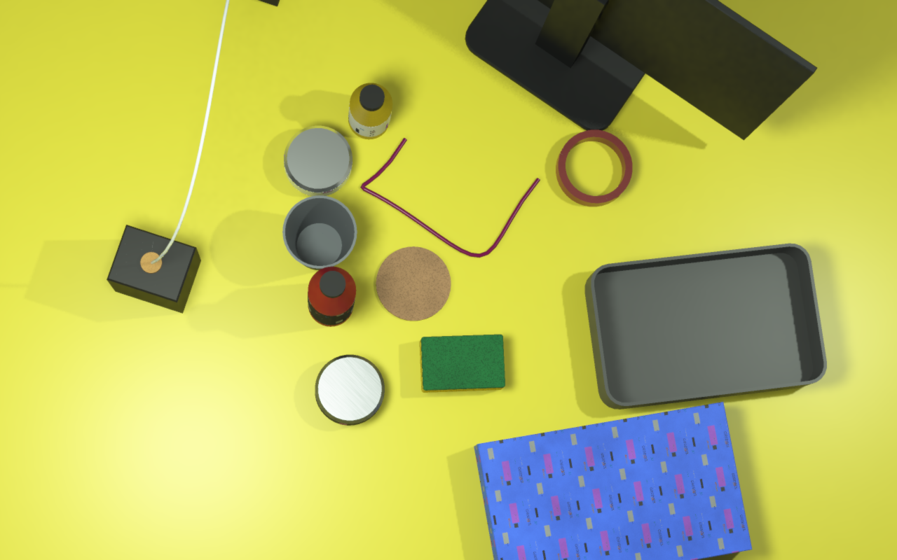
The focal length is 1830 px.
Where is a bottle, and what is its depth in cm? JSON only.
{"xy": [370, 110], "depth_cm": 220.9}
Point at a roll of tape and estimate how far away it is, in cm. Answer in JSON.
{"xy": [605, 140], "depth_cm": 231.5}
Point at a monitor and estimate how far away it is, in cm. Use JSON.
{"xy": [633, 47], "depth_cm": 221.3}
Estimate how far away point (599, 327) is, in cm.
224.3
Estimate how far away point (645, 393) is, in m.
2.29
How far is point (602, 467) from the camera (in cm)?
221.8
